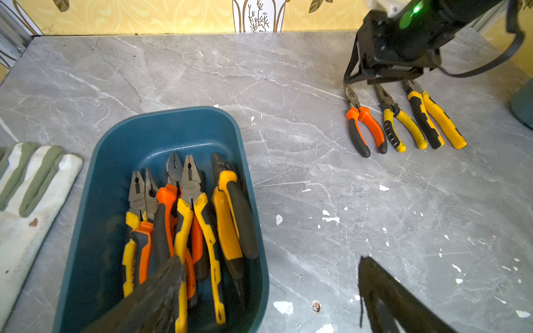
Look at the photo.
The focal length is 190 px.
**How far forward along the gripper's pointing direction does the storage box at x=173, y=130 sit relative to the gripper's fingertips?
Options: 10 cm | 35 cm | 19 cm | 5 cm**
19 cm

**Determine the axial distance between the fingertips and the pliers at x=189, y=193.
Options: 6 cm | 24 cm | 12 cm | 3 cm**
12 cm

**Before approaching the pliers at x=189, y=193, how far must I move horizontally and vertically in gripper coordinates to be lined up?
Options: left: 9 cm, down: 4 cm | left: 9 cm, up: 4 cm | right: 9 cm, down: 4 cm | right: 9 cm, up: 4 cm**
left: 9 cm, down: 4 cm

